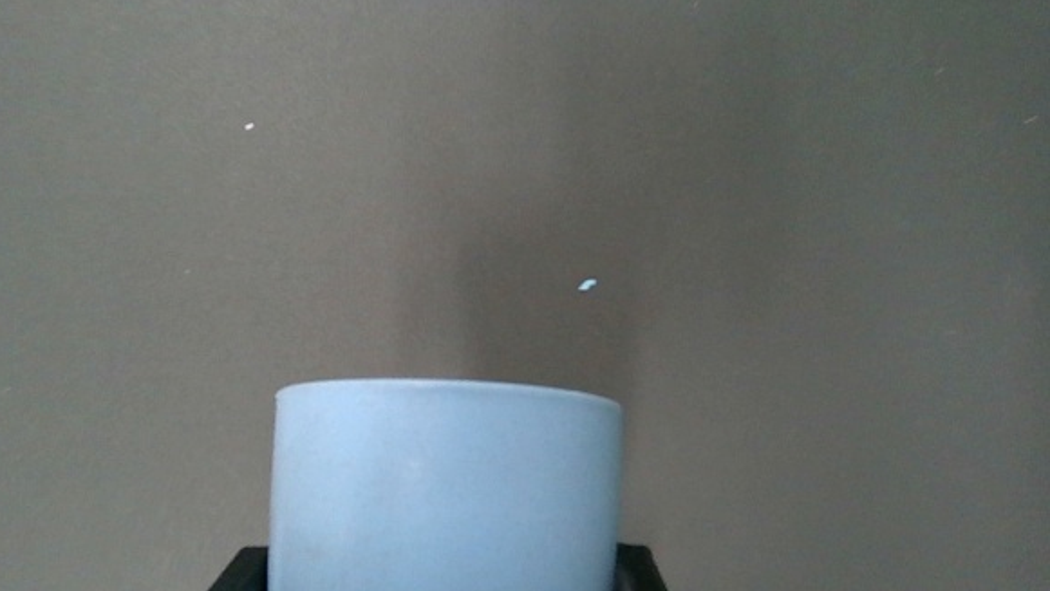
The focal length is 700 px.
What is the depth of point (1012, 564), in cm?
31.2
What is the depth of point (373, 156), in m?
0.295
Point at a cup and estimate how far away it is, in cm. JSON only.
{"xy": [445, 512], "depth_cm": 11.1}
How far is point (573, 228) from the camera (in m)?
0.301
